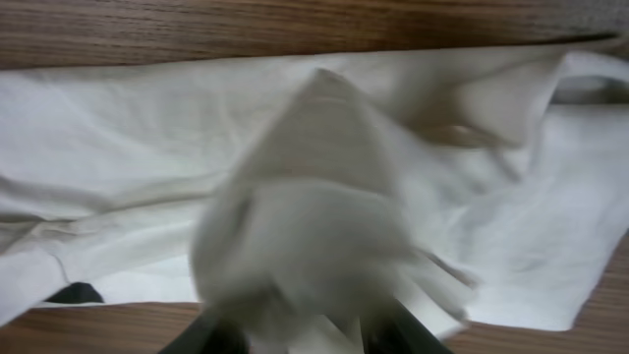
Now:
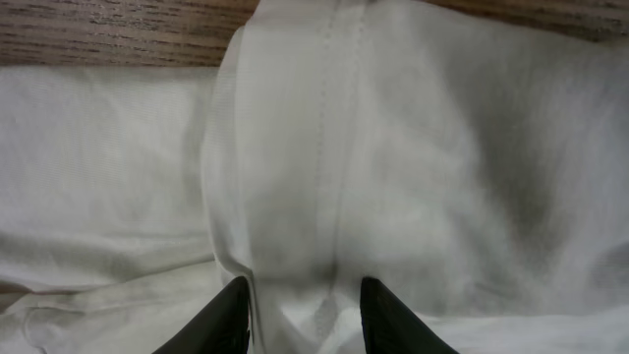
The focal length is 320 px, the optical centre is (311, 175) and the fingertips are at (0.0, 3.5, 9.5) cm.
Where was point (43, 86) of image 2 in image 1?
[17, 86]
